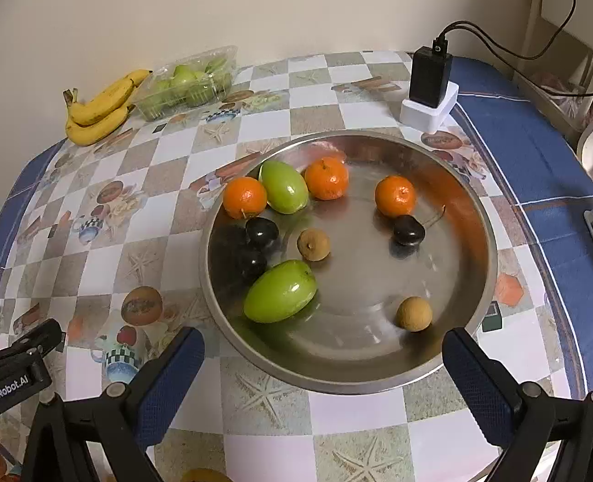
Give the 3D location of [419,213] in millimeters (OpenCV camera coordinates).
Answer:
(113, -26, 242)

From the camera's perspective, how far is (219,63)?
0.42 m

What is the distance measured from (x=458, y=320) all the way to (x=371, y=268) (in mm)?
82

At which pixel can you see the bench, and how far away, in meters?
[359, 416], 0.165 meters

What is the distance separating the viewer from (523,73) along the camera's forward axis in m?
0.38

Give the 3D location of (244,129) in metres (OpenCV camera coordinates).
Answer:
(-0.070, -0.147, 0.347)

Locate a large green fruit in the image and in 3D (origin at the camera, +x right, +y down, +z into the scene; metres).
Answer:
[279, 292], at (-0.012, 0.035, 0.192)

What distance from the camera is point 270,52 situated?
450 millimetres

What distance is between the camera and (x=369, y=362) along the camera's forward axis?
7.13 inches

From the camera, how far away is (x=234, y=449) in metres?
0.16

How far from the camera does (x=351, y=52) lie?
1.441 feet

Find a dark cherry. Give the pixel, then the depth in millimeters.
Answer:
[408,231], 213 millimeters

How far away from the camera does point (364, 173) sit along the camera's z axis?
0.895 ft

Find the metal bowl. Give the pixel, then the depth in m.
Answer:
(349,386), 0.149 m

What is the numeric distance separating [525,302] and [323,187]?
20.9cm

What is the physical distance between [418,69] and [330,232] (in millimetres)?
213

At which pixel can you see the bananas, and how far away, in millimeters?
(102, 108), 406 millimeters

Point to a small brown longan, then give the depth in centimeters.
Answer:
(414,314), 17.8 centimeters

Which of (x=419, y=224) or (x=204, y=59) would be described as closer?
(x=419, y=224)

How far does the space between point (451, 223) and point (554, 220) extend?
14.3 cm

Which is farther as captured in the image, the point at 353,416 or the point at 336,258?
the point at 336,258

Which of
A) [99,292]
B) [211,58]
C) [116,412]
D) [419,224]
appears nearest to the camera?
[116,412]

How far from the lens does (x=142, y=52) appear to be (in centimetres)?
41.3
